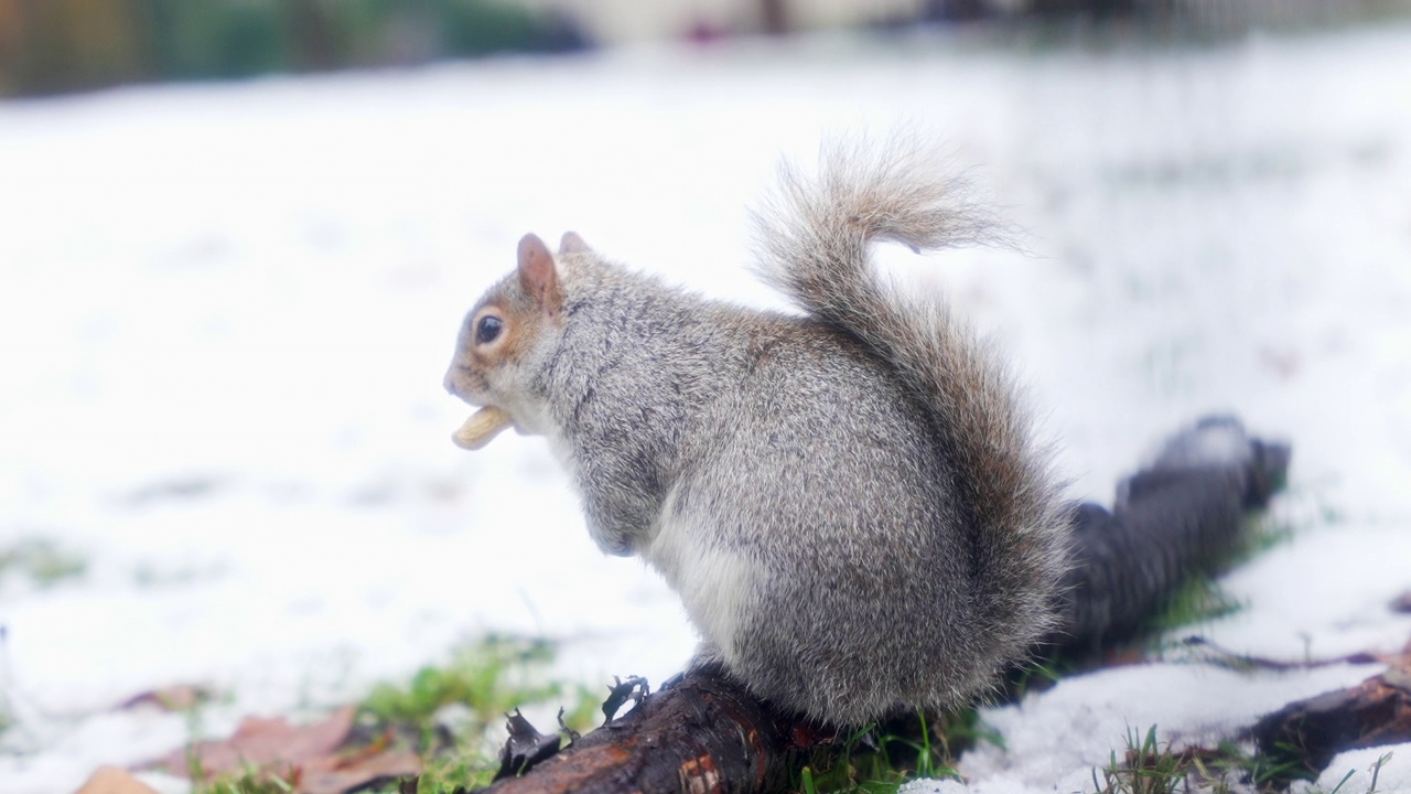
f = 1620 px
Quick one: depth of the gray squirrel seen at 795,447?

About 47.9 cm

